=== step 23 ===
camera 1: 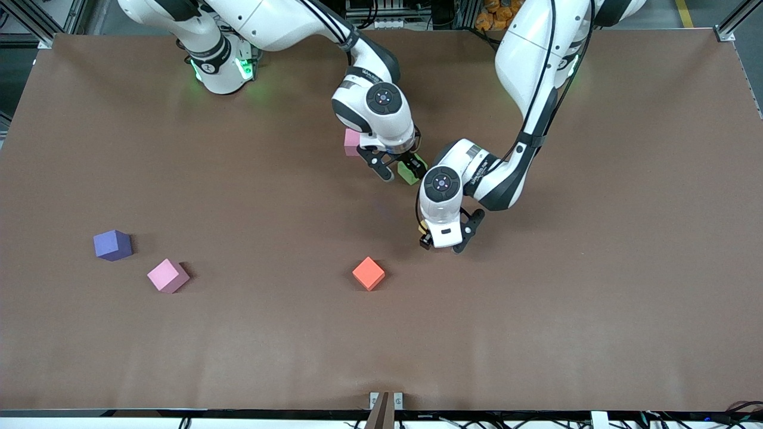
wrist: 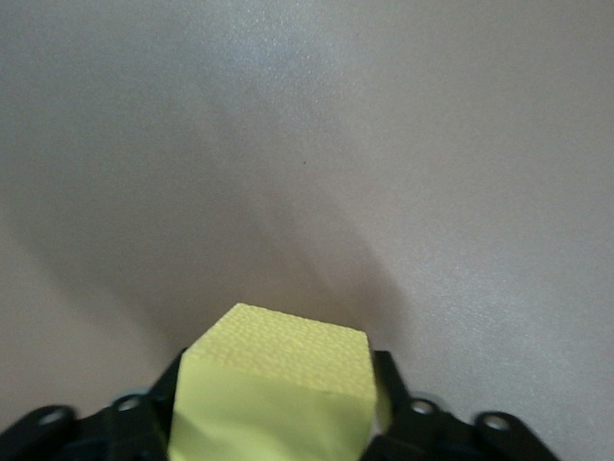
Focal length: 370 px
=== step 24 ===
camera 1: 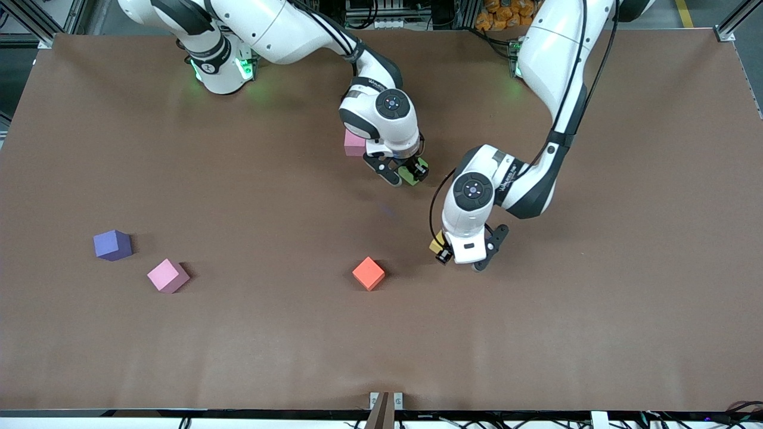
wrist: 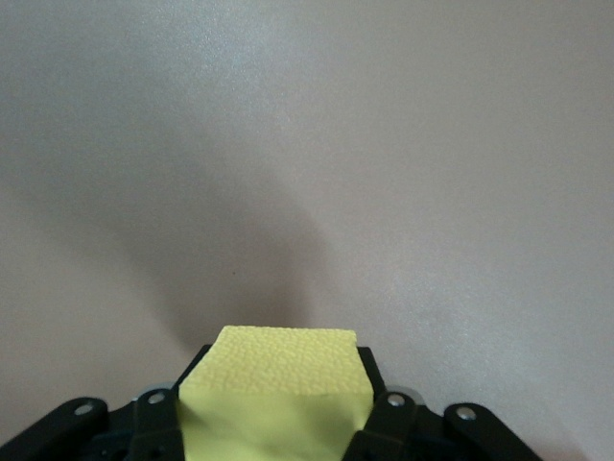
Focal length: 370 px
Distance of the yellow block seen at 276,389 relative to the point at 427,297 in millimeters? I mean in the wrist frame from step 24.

137

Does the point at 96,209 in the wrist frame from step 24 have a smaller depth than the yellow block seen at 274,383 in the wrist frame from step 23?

no

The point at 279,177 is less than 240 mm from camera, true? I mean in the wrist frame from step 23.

yes

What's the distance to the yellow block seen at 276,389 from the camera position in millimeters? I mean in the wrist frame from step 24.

111

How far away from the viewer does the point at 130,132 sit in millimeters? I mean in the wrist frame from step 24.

213

